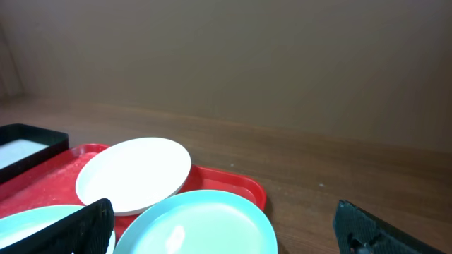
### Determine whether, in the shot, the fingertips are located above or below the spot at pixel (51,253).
Above

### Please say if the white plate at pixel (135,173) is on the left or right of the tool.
left

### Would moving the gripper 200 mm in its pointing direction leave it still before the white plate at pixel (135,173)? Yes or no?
Yes

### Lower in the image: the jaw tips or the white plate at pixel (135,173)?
The jaw tips

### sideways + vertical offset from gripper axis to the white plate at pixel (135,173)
Left 162 mm, then down 181 mm

